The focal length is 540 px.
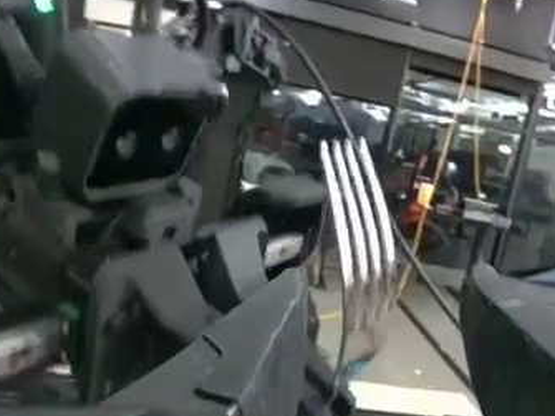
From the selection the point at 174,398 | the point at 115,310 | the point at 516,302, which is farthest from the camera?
the point at 115,310

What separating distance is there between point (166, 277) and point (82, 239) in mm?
29

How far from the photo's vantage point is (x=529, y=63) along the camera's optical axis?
4565 mm

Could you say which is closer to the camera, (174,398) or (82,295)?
(174,398)

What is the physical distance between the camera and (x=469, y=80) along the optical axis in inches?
180.35

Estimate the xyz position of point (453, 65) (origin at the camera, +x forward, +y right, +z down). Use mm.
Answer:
(4546, 1536, -1247)

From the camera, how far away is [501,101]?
4.62 m

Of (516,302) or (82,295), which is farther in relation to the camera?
(82,295)

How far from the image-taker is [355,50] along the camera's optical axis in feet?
14.77

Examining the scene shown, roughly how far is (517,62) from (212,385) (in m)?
5.15

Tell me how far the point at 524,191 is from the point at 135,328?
520.9cm

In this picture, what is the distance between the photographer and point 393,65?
4538 mm

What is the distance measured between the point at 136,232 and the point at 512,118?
5.04 m

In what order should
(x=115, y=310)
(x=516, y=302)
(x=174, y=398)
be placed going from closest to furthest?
(x=174, y=398)
(x=516, y=302)
(x=115, y=310)

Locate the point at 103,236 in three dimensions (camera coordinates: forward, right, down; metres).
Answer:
(0.180, -0.055, 0.009)

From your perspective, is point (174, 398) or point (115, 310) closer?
point (174, 398)

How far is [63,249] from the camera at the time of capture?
17.8 centimetres

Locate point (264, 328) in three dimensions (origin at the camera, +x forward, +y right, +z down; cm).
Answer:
(7.7, -0.2, 1.7)

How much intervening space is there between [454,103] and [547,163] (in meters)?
1.10

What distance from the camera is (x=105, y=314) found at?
171mm

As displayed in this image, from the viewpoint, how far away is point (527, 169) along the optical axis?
477.8 centimetres

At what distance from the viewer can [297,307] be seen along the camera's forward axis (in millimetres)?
88

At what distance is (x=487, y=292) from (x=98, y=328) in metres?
0.12
